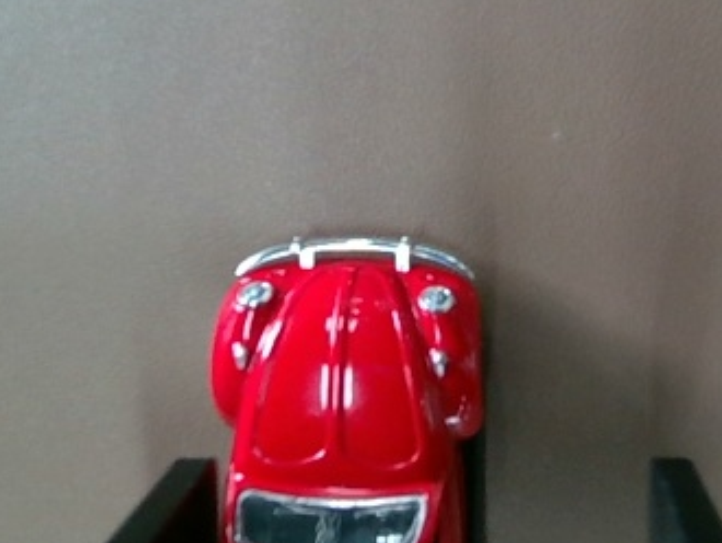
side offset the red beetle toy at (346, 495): Left by 1 cm
